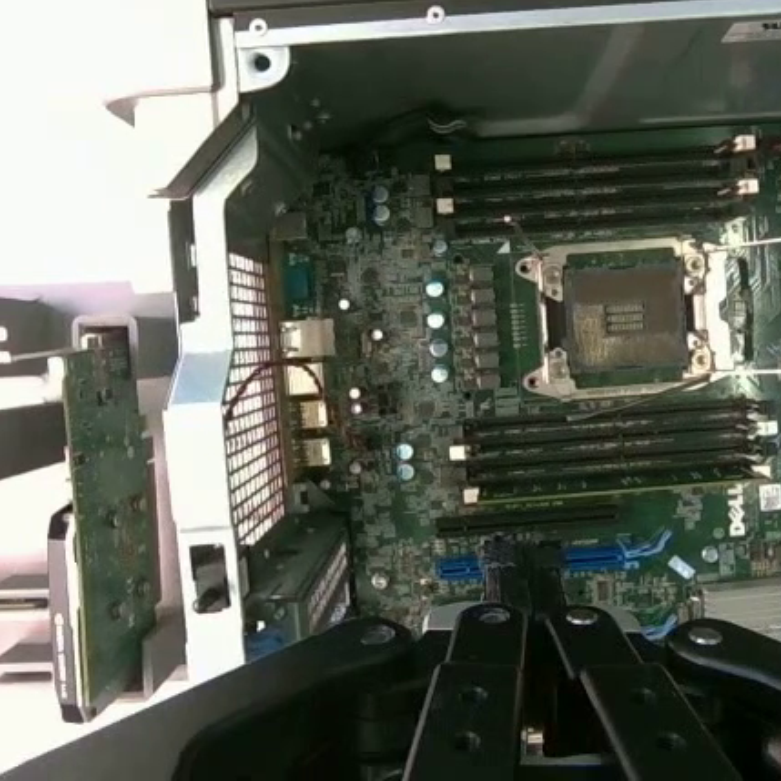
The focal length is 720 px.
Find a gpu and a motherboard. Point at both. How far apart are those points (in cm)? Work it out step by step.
Gpu: pixel (106, 508), depth ~ 30.7 cm
Motherboard: pixel (630, 363), depth ~ 35.0 cm
Offset across the image ~ 24.2 cm
Depth offset = 35.0 - 30.7 = 4.3 cm
Total distance = sqrt(offset across the image**2 + depth offset**2) = sqrt(24.2**2 + 4.3**2) = 24.6 cm
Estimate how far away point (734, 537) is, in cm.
35.5
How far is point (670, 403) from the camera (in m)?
0.352
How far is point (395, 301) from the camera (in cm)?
34.9
